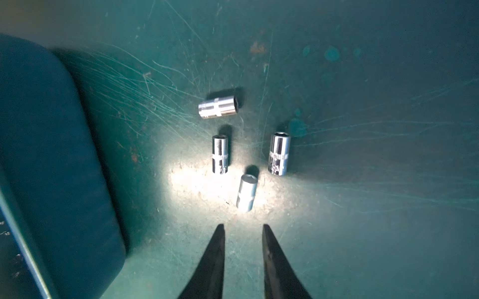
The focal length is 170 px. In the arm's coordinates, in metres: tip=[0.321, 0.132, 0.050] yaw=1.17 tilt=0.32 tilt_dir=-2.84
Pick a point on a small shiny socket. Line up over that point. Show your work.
Small shiny socket: pixel (248, 184)
Where the gripper would land: (248, 208)
Error right in the image: about 0.000 m
Error up in the image: about 0.018 m
Image right, in the arm's axes = (cos(yaw), sin(yaw)) = (cos(1.17), sin(1.17)) = (0.390, 0.921)
Image up, in the arm's axes = (-sin(yaw), cos(yaw)) = (-0.921, 0.390)
Move = error right * image right + error up * image up = 0.000 * (0.390, 0.921) + 0.018 * (-0.921, 0.390) = (-0.017, 0.007) m
New position = tip + move = (0.321, 0.132) + (-0.017, 0.007) = (0.304, 0.139) m
Length of the move = sqrt((-0.017)^2 + 0.007^2) = 0.018 m
Already lined up (within 0.02 m)? 0.018 < 0.02, so yes
